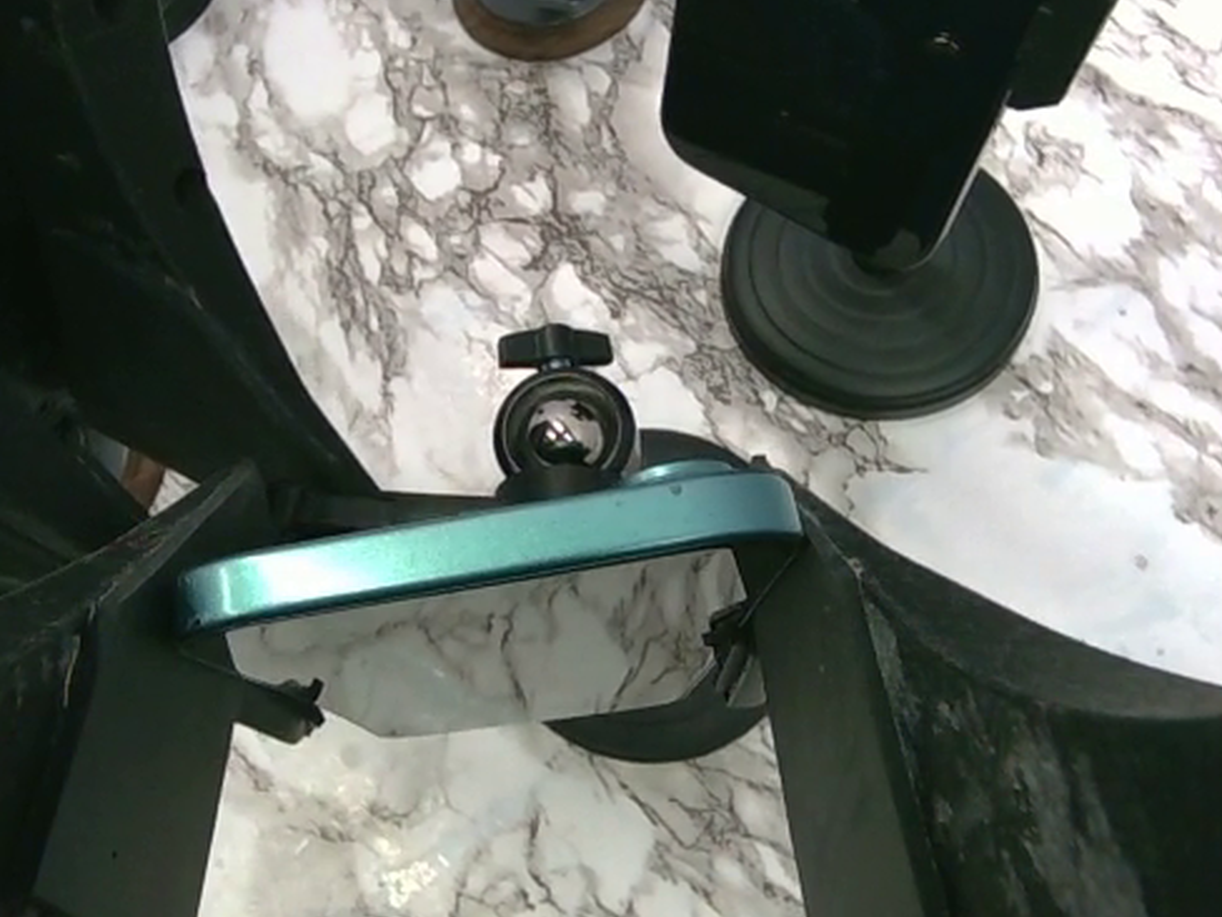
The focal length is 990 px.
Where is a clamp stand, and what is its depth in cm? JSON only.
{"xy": [857, 341], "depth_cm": 34.8}
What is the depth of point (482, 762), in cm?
33.3
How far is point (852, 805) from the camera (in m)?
0.10
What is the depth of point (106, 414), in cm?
19.4
